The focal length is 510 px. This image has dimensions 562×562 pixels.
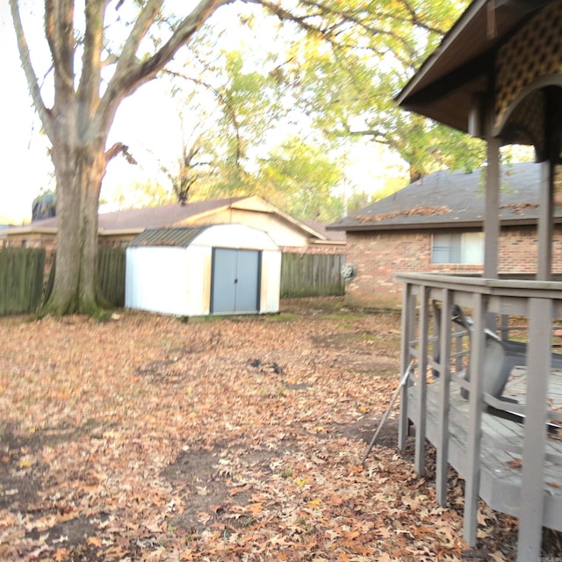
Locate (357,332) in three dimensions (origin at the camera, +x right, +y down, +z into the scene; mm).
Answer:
(1905, 1274, 12570)

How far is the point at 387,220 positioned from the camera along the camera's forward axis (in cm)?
1645

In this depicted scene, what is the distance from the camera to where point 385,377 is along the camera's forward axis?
768 cm

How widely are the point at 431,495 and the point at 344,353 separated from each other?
19.5 ft

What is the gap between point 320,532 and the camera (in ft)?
10.8

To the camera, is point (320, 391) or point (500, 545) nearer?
point (500, 545)

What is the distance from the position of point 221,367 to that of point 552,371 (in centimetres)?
507

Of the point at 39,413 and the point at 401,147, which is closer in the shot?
the point at 39,413

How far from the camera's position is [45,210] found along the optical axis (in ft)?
93.7

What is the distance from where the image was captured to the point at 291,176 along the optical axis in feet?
69.3

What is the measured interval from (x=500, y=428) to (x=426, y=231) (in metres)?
13.0

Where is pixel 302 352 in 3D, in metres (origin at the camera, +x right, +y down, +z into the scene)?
(0.41, 1.37, 9.73)

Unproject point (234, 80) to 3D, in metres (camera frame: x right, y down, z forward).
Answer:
(-1.40, -6.07, 15.34)

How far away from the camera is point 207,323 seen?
13844 millimetres

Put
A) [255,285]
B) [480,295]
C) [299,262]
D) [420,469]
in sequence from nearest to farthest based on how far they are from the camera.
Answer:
[480,295] → [420,469] → [255,285] → [299,262]

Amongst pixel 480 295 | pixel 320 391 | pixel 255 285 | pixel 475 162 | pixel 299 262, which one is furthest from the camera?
pixel 299 262

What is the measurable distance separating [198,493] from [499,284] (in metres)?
2.69

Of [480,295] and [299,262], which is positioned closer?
[480,295]

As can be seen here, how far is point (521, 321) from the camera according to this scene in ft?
43.8

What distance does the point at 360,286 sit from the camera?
1745cm

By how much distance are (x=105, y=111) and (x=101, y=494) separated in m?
11.5

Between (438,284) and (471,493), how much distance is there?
4.42ft

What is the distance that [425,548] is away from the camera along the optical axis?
3088 millimetres
